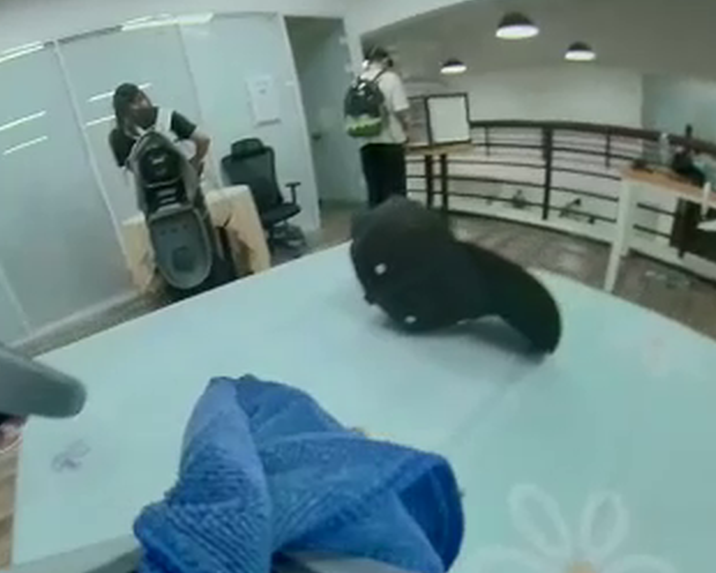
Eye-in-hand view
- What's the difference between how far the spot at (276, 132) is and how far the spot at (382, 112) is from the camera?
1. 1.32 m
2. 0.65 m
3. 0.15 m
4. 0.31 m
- 2.
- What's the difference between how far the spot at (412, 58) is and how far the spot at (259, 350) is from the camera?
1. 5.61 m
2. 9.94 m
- 1.
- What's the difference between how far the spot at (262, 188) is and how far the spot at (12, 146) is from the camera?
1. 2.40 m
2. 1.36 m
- 2.
